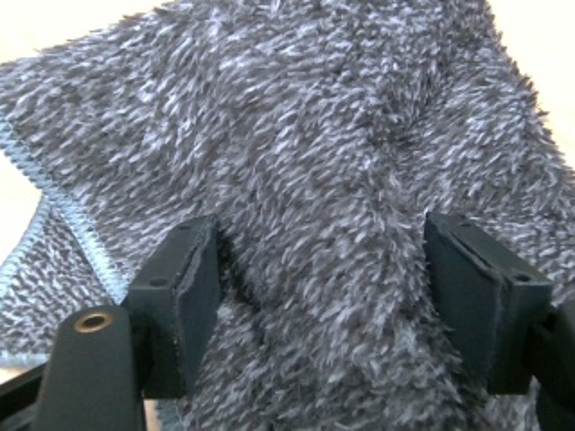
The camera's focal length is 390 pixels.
Q: Distance between the spot at (353, 214) and the cloth at (313, 135) please
(Unit: cm) Number only.
A: 2.6
Q: Say the depth of the cloth at (313, 135). (Unit: cm) Number only.
A: 10.6
Q: How far from the spot at (548, 200) is the spot at (557, 167)? (Unit: cm) Number only.
A: 1.0
Q: How far away from the viewer does the spot at (469, 245) sit? (Unit: cm) Number only.
A: 8.2
Q: The spot at (469, 245) from the spot at (306, 126), distance? (Unit: cm) Number only.
A: 5.1
Q: From where this photo was taken, how far away is the spot at (548, 200)? (Unit: cm) Number only.
A: 11.6
Q: The spot at (557, 167) is how far from the camera? (Unit: cm) Number only.
A: 11.7
Q: Estimate depth: the spot at (166, 119). (Unit: cm) Number only.
A: 11.7
